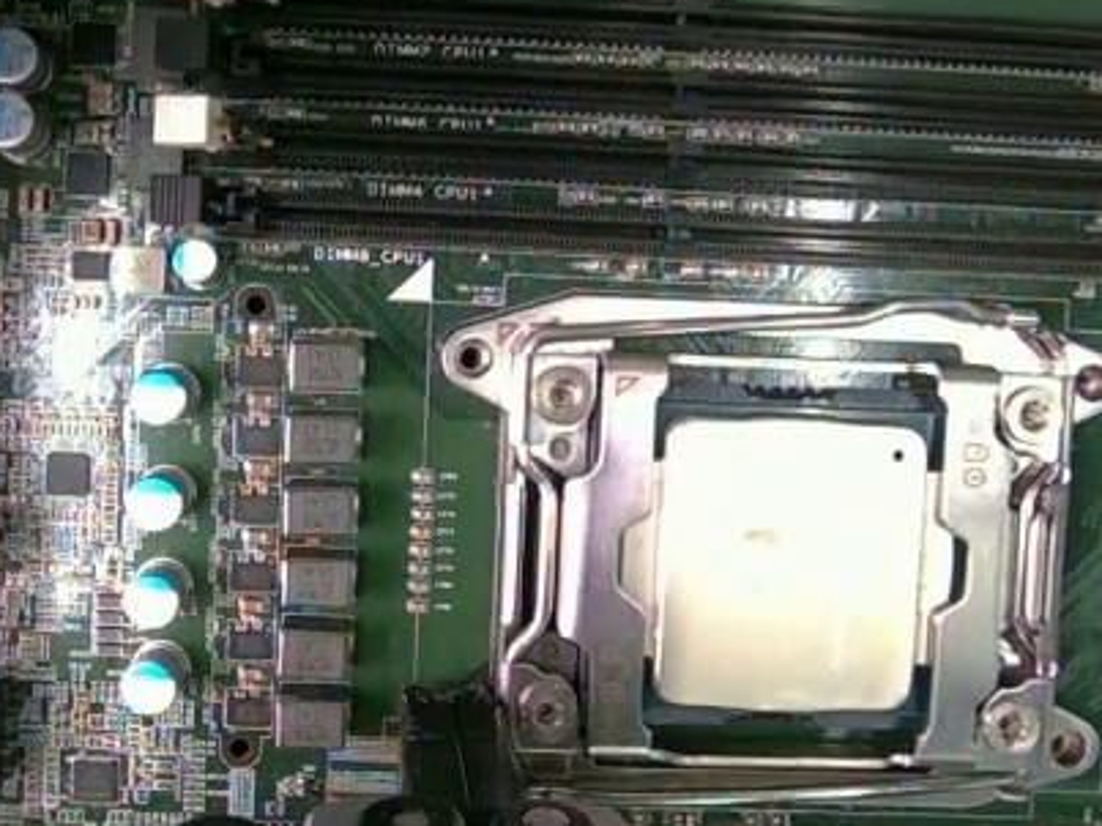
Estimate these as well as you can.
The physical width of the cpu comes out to 1.6in.
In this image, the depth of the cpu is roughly 6.2in.
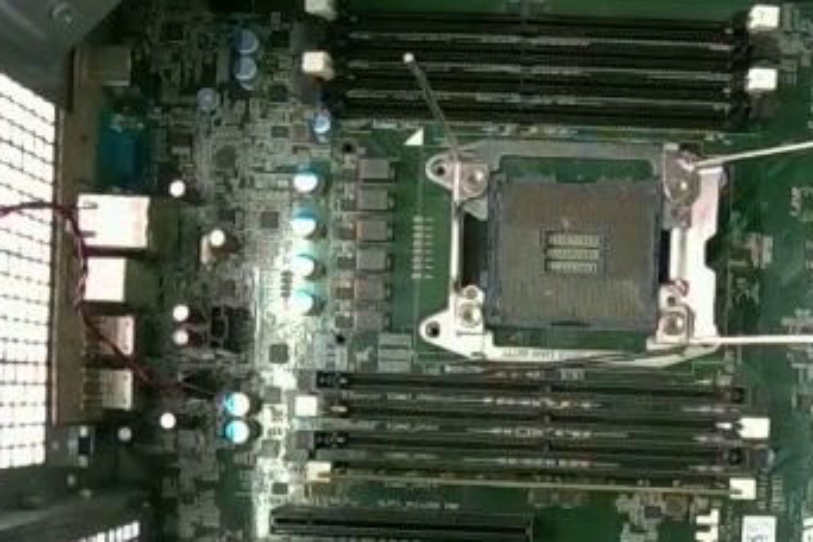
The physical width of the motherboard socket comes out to 3.5in.
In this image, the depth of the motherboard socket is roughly 12.8in.
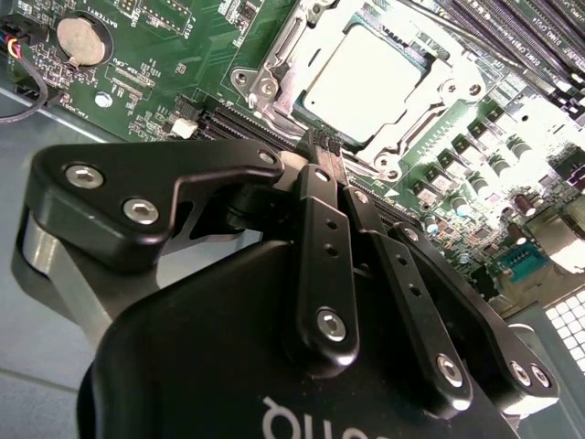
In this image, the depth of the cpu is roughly 6.4in.
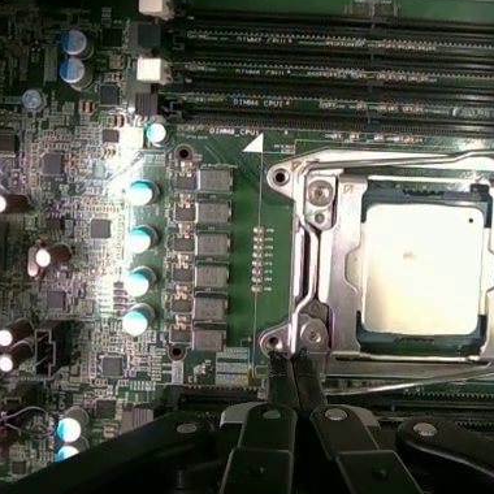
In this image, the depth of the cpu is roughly 6.6in.
